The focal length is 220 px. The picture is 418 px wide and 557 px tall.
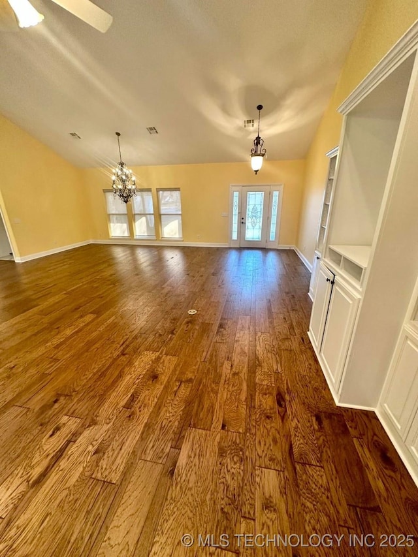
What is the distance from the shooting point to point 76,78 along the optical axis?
3.90 m

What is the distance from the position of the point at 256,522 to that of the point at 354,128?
2.72m

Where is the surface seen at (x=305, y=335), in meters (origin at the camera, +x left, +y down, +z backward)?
(-1.14, 0.67, -2.54)

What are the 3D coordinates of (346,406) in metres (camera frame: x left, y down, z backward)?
(-1.05, 0.98, -1.66)

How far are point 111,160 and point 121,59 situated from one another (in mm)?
3958

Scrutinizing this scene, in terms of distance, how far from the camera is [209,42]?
3037 mm

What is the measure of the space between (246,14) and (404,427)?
14.4 feet

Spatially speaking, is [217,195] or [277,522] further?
[217,195]

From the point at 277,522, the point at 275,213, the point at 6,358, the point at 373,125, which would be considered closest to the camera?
the point at 277,522

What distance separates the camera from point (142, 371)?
203cm

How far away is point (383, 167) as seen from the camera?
185cm

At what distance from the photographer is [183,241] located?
7832 millimetres

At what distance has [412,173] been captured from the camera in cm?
118

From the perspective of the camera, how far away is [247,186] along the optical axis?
684 cm

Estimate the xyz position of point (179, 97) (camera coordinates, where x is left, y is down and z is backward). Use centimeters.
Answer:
(56, -344, -413)

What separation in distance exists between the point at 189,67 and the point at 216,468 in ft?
16.4

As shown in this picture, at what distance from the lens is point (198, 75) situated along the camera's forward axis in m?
3.59

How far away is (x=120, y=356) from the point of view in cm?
222

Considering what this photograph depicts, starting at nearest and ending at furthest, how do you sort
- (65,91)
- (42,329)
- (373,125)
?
(373,125), (42,329), (65,91)

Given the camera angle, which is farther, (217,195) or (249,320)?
(217,195)

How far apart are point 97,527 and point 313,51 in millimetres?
5202

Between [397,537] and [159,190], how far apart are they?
320 inches

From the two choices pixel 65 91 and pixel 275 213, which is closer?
pixel 65 91
